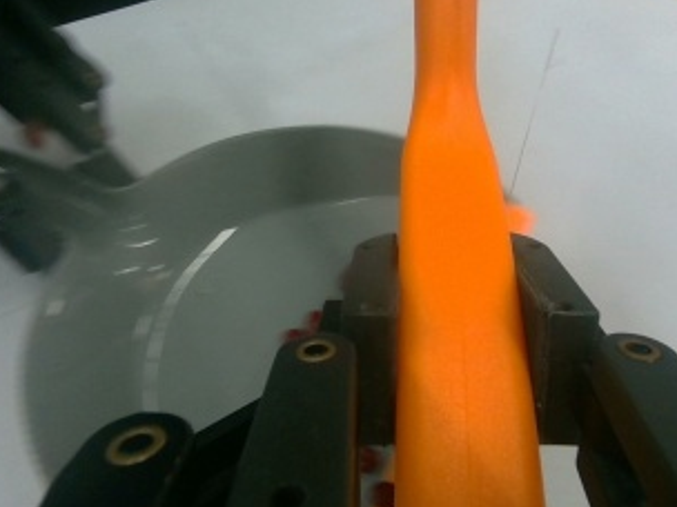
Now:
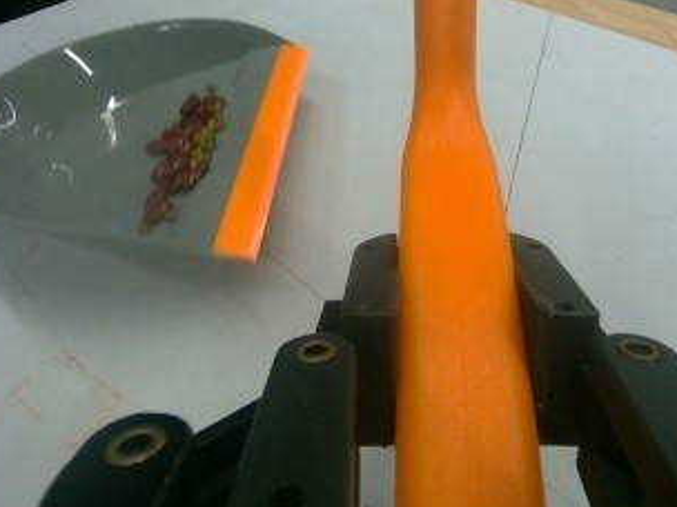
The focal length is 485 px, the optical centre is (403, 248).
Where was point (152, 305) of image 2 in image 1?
hidden
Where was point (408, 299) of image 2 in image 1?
moved
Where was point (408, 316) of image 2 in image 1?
moved
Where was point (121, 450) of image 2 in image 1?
on the gripper
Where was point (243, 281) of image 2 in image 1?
hidden
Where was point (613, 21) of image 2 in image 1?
out of view
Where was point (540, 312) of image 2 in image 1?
on the gripper
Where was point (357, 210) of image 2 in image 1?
hidden
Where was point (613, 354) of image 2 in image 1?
on the gripper
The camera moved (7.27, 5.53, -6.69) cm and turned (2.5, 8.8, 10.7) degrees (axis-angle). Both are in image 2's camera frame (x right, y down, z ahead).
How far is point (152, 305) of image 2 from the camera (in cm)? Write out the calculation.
Same point in image 1: hidden, so can't triangulate
Depth: about 22.1 cm
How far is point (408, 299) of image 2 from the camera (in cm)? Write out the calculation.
Same point in image 1: it moved, so can't triangulate
Depth: about 8.9 cm
